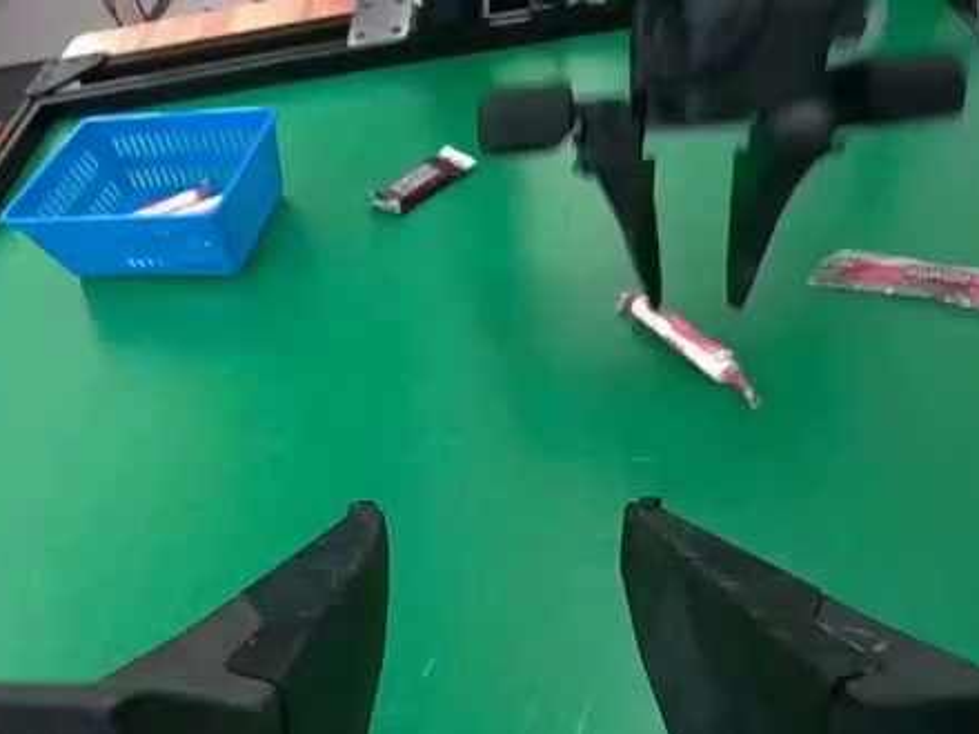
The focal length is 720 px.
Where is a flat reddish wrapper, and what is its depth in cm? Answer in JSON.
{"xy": [928, 281], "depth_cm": 34.4}
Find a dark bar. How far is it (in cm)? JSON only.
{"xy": [426, 181], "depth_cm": 45.7}
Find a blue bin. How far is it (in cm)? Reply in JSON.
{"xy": [147, 190], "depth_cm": 51.5}
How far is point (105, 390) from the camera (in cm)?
40.1
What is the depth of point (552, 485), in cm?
31.5
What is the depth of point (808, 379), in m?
0.326
